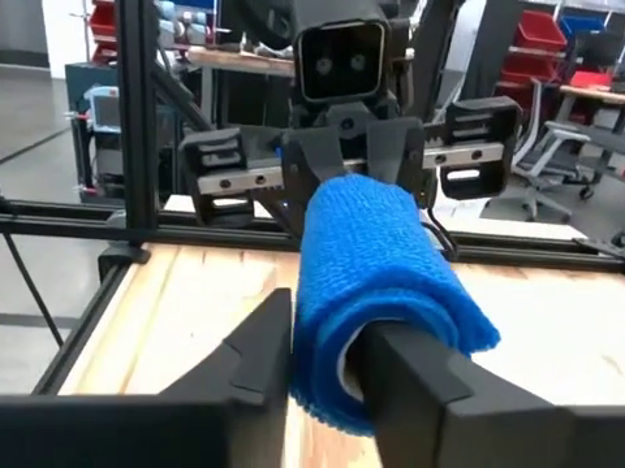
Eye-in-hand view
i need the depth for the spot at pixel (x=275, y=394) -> Its depth is about 65 mm.
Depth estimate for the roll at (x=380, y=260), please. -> 92 mm from the camera.
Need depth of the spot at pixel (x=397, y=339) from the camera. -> 80 mm, roughly.
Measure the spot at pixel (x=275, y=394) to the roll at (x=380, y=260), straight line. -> Somewhere around 38 mm.
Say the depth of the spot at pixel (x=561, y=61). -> Somewhere near 3750 mm.
